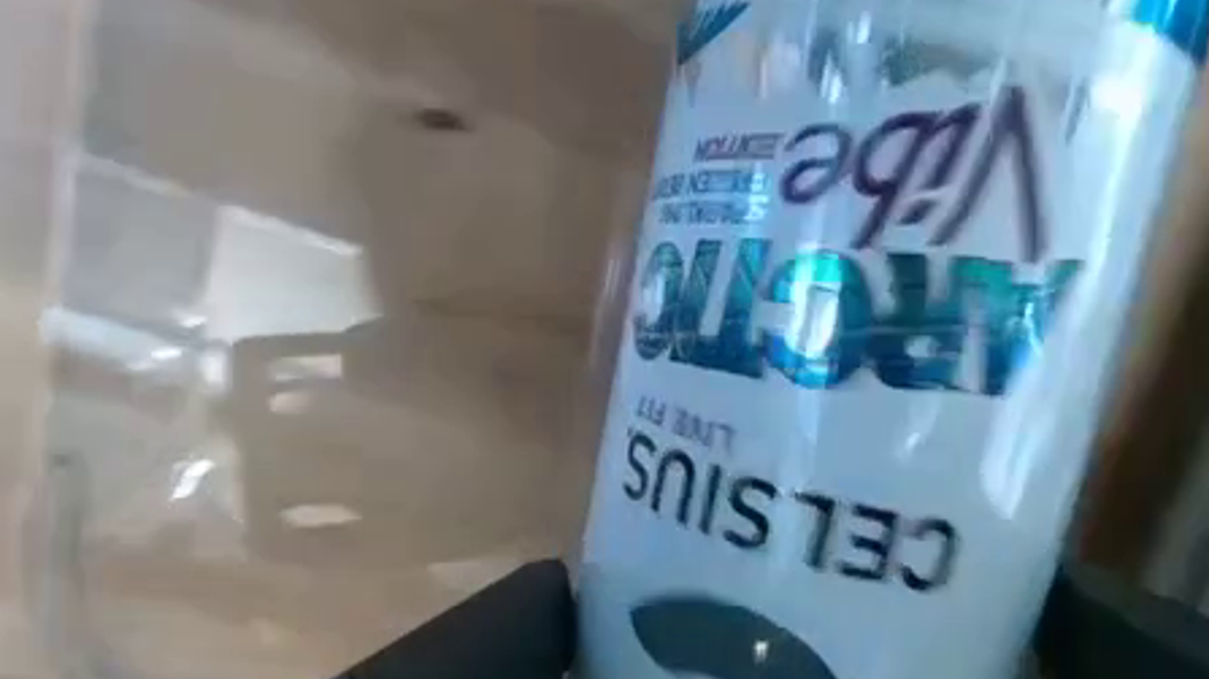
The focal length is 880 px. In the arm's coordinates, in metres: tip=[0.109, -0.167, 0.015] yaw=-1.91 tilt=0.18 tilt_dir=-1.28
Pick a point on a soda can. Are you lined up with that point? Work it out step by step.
Soda can: at (845, 499)
Going straight down, the gripper lands at: (807, 592)
Offset right in the image ≈ -0.004 m
Offset up in the image ≈ 0.021 m
Image right, in the arm's axes = (cos(yaw), sin(yaw)) = (cos(-1.91), sin(-1.91)) = (-0.333, -0.943)
Image up, in the arm's axes = (-sin(yaw), cos(yaw)) = (0.943, -0.333)
Move = offset right × image right + offset up × image up = -0.004 × (-0.333, -0.943) + 0.021 × (0.943, -0.333) = (0.021, -0.003) m
Target = tip + move = (0.109, -0.167) + (0.021, -0.003) = (0.130, -0.170) m
Distance to move = √(0.021² + (-0.003)²) = 0.021 m
Lined up (within 0.02 m)? 0.021 ≥ 0.02, so no
